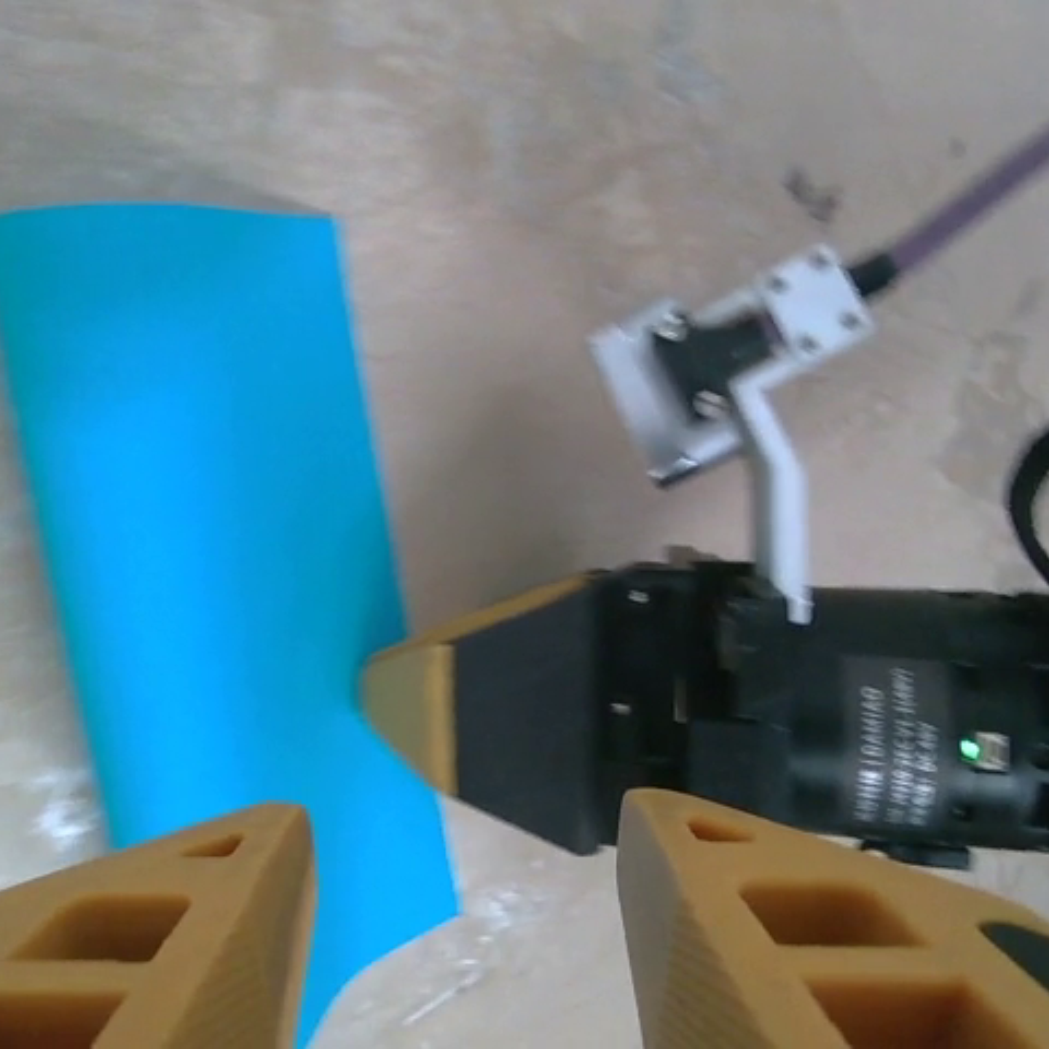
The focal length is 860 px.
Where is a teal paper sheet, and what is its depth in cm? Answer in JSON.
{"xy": [175, 337], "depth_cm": 19.1}
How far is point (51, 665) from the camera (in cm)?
18.5
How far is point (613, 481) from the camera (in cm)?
26.8
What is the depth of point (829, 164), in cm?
31.3
